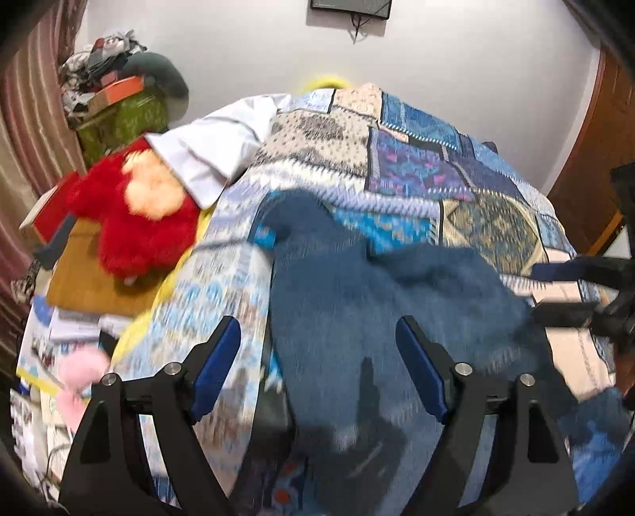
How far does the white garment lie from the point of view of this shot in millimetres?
~410 mm
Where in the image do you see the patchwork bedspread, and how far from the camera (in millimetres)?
(488, 222), 331 mm
